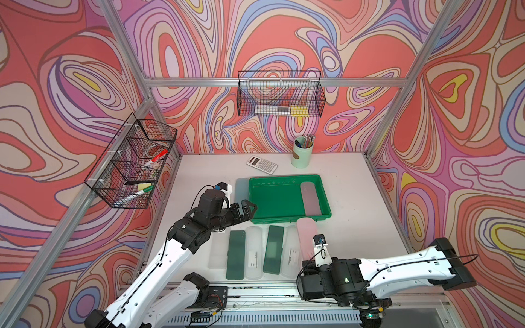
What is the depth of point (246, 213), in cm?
63.5
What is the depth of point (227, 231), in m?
0.90
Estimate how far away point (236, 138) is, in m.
1.19
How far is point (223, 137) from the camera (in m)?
1.18
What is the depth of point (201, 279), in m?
0.68
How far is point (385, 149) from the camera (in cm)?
111.7
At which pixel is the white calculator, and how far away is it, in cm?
(261, 164), 115.8 cm
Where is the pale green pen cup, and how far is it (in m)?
(301, 157), 1.098 m
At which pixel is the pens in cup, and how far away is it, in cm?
(307, 142), 107.1 cm
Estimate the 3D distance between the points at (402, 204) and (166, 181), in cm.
125.3
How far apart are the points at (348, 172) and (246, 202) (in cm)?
73.6
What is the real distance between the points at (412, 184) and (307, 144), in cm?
51.7
